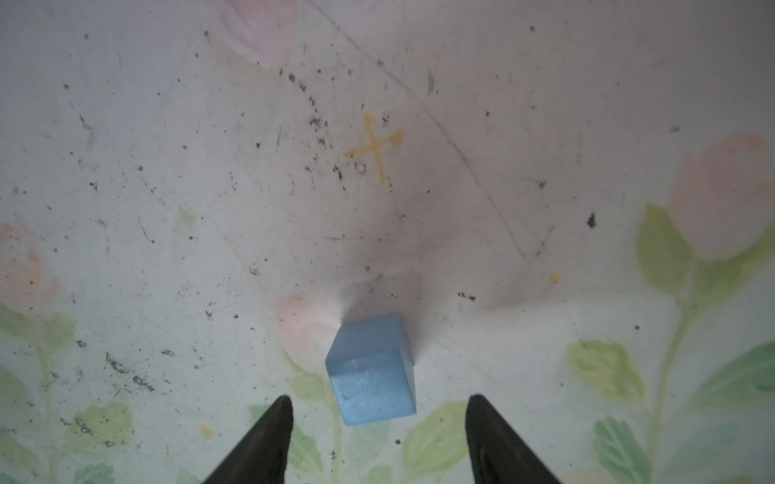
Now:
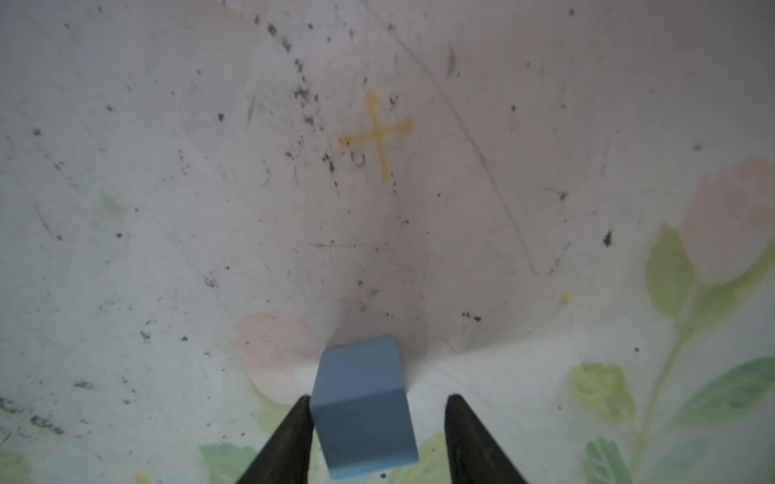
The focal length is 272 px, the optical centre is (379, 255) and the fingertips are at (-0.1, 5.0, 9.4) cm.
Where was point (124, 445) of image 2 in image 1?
[195, 402]
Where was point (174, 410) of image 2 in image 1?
[229, 374]
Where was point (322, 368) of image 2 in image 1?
[338, 341]
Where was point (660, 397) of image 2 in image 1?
[670, 377]
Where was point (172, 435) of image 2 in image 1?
[228, 396]
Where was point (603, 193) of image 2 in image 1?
[581, 179]
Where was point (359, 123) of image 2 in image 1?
[360, 139]
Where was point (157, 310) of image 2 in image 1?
[216, 294]
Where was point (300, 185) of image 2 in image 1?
[316, 192]
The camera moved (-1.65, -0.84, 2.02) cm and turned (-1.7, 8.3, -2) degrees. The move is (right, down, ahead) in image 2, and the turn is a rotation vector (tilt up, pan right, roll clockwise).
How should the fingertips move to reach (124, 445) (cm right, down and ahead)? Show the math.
In image 1: (195, 402)
Lens distortion: small
Corrected for the turn = (195, 402) rotated by (1.7, -8.3, 2) degrees = (129, 401)
Disparity in y = 401 - 445 = -44 px
Pixels from centre = 401 - 255 = 146 px
Depth = (focal length * move down - pixels from centre * move ahead) / disparity = (272 * (-0.84) - 146 * 2.02) / (-44) = (-228.48 - 294.92) / (-44) = -523.4 / (-44) = 11.9 cm
Right of the camera ≈ -11.2 cm
Down from the camera ≈ 7.8 cm
Offset = (right, down, depth) - fingertips = (-11.2, 7.8, 11.9) - (-0.1, 5.0, 9.4) = (-11.1, 2.8, 2.5) cm
Would the fingertips close on that exact spot? no
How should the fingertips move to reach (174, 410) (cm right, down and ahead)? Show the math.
In image 1: (229, 374)
Lens distortion: small
Corrected for the turn = (229, 374) rotated by (1.7, -8.3, 2) degrees = (171, 369)
Disparity in y = 369 - 410 = -41 px
Pixels from centre = 369 - 255 = 114 px
Depth = (focal length * move down - pixels from centre * move ahead) / disparity = (272 * (-0.84) - 114 * 2.02) / (-41) = (-228.48 - 230.28) / (-41) = -458.76 / (-41) = 11.2 cm
Right of the camera ≈ -8.5 cm
Down from the camera ≈ 5.9 cm
Offset = (right, down, depth) - fingertips = (-8.5, 5.9, 11.2) - (-0.1, 5.0, 9.4) = (-8.4, 0.9, 1.8) cm
Would the fingertips close on that exact spot? no
